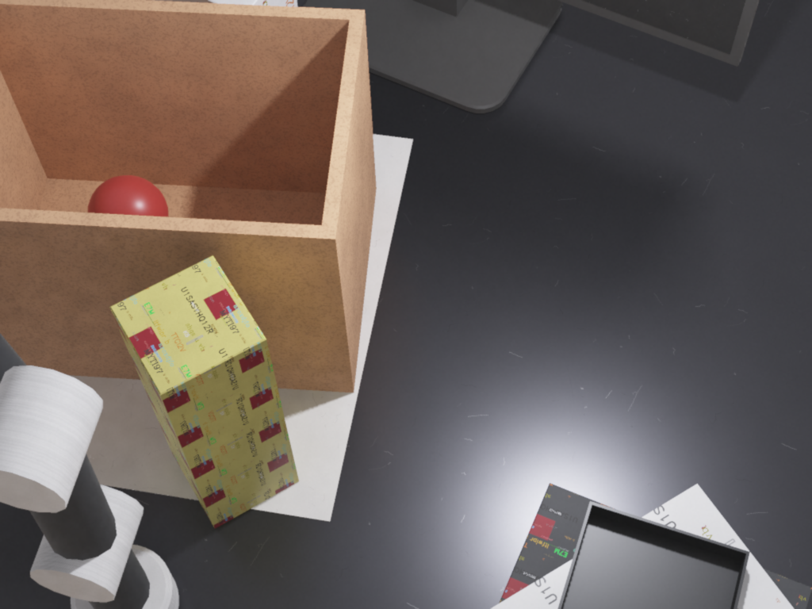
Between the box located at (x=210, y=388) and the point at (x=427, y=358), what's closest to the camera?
The box located at (x=210, y=388)
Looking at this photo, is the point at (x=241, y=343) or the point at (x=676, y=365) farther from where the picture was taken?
The point at (x=676, y=365)
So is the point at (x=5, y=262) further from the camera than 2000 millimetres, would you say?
No
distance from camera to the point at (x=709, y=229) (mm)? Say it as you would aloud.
One thousand ninety-one millimetres
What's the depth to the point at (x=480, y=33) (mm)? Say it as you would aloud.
One thousand one hundred ninety-six millimetres
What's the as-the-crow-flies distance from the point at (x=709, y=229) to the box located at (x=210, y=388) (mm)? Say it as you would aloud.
Four hundred ninety-five millimetres
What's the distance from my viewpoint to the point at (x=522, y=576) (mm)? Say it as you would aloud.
Eight hundred ninety-eight millimetres
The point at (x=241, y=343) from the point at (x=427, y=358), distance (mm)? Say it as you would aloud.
Two hundred seventy-four millimetres
